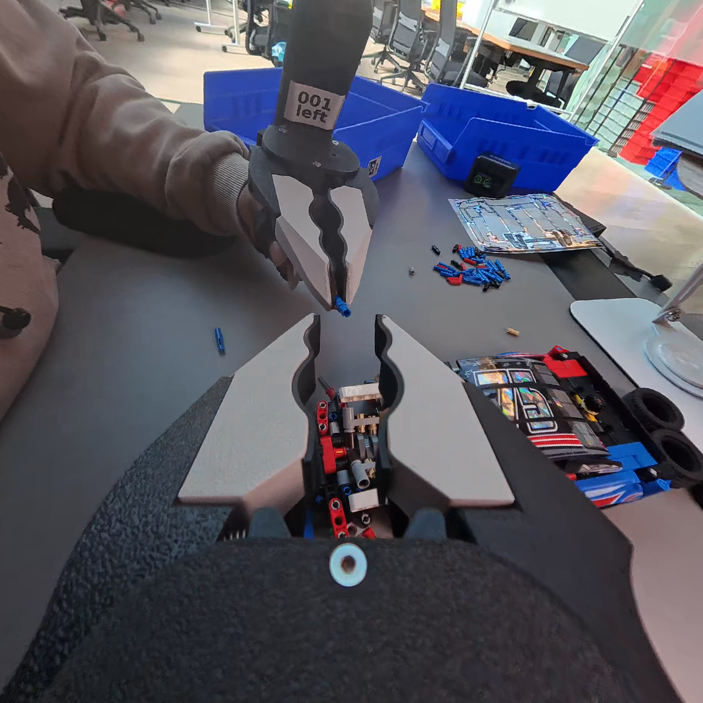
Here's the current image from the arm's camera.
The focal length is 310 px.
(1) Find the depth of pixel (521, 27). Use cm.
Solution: ~310.4 cm.
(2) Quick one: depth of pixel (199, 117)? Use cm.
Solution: ~55.9 cm.
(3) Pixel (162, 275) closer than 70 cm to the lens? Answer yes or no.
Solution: Yes.
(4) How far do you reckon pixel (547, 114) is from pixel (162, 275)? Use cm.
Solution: ~84.3 cm.
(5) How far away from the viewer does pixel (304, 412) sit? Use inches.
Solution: ~3.3 in.
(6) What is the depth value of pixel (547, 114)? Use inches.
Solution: ~26.6 in.
